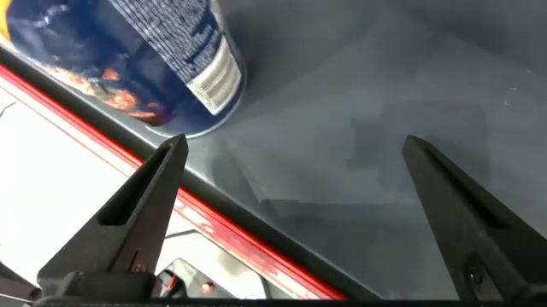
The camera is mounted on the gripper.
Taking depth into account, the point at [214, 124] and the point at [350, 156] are 7.0 cm apart.
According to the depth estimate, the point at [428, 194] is 10.3 cm from the camera.
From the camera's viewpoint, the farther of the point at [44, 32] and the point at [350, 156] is the point at [350, 156].
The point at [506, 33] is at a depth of 14.2 cm.
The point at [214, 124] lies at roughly 14.3 cm from the camera.
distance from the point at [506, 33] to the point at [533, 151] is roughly 6.2 cm
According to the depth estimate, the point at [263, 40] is 15.0 cm from the camera.
